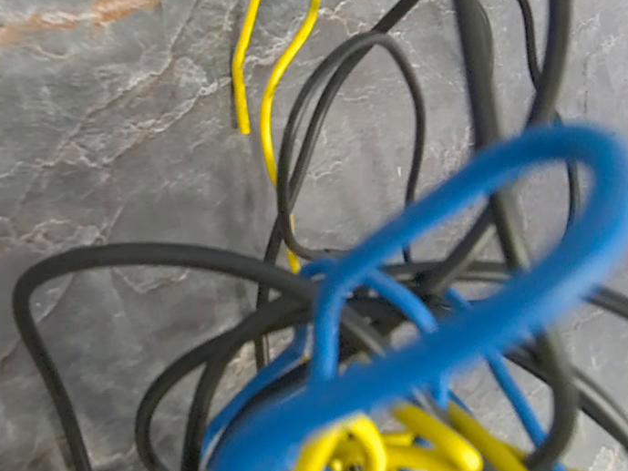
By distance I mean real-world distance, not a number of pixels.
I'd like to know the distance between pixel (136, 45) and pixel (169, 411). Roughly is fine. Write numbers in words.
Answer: Eight centimetres
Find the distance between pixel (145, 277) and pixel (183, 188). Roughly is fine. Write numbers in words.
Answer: Two centimetres
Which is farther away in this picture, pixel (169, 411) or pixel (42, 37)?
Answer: Pixel (169, 411)
